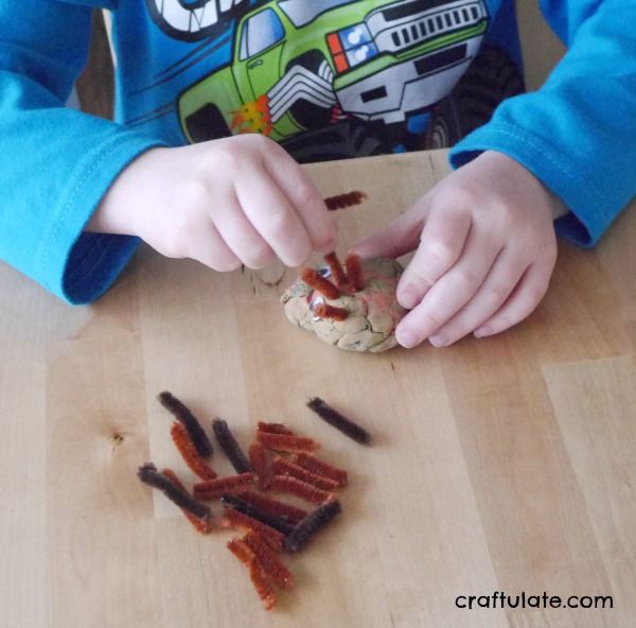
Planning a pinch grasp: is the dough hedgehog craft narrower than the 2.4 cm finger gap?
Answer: no
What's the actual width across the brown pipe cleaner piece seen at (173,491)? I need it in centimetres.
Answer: 0.6 cm
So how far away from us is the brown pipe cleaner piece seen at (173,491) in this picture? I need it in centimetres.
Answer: 50.0 cm
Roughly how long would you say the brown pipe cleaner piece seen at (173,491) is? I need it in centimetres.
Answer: 3.7 cm
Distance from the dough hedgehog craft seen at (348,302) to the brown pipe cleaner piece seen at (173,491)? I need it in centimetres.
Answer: 11.8 cm
